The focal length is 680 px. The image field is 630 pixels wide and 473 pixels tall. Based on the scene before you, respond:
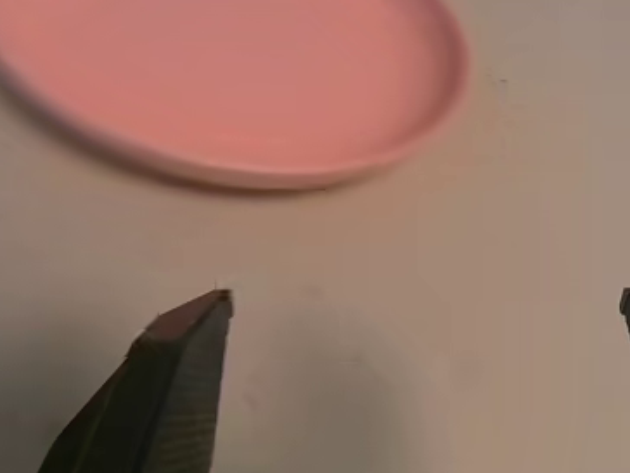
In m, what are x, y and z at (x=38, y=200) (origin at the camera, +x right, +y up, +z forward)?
(-0.088, 0.011, 0.227)

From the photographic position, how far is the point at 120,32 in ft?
0.908

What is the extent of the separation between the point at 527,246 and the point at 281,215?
0.098m

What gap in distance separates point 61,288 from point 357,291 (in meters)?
0.093

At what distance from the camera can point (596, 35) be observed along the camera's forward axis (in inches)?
15.12

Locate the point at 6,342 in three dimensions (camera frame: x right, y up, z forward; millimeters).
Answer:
(-85, -30, 195)

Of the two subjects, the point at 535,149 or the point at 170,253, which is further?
the point at 535,149

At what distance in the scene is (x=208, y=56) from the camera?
284mm

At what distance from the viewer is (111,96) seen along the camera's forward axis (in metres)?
0.253

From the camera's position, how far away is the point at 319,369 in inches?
8.34

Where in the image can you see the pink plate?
[210, 23]

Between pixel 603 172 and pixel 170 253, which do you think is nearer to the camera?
pixel 170 253

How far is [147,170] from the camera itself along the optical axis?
9.66 inches

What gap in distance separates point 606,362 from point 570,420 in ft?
0.102

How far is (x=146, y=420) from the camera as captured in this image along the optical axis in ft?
0.291

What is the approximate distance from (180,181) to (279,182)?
0.120 feet

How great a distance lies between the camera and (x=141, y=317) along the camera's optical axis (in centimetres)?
21.0
